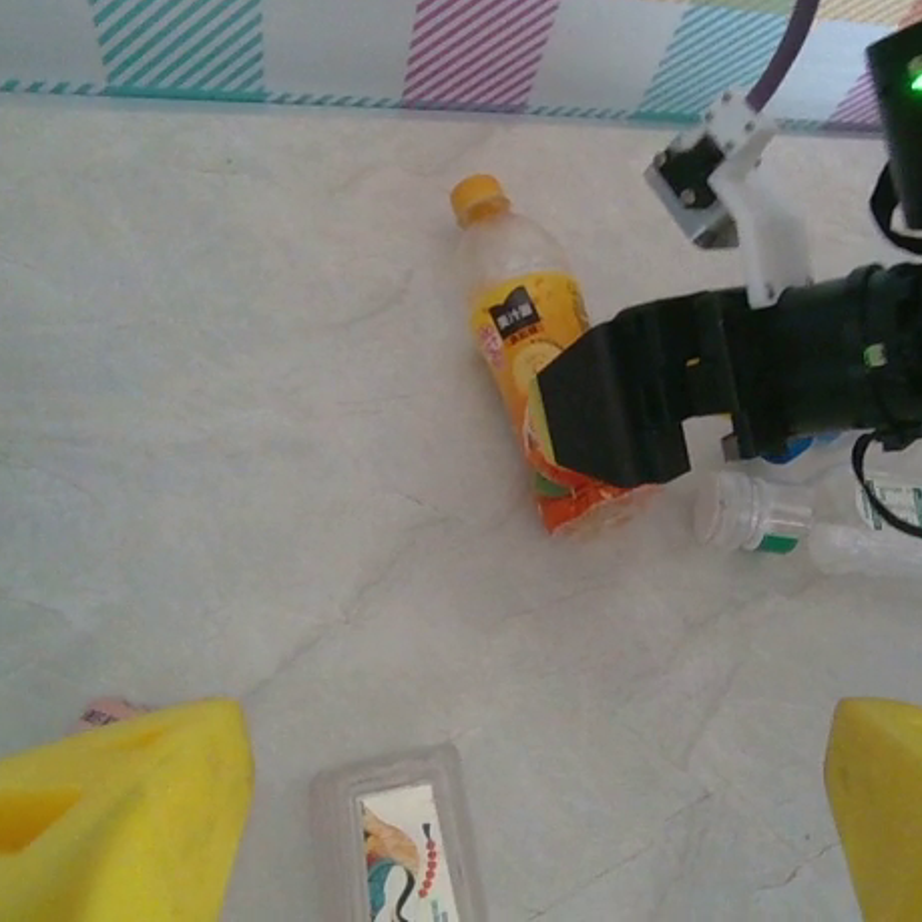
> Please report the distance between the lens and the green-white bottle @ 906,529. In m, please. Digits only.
0.363
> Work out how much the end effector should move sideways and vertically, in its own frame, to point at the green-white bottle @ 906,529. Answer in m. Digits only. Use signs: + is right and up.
0.173, -0.123
